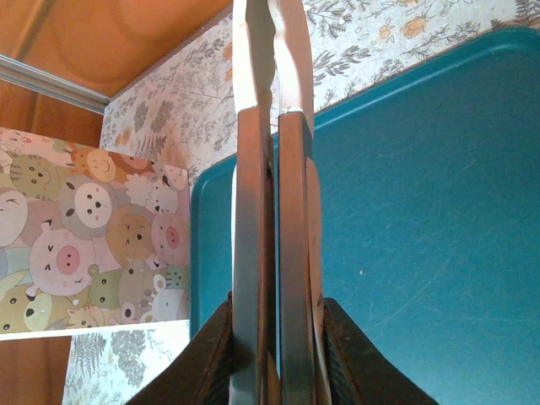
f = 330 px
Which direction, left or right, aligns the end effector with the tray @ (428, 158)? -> right
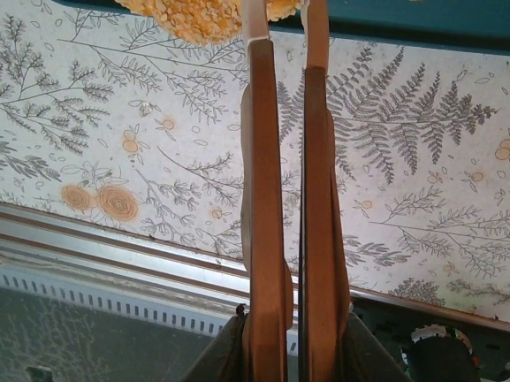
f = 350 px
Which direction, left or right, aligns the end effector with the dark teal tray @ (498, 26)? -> right
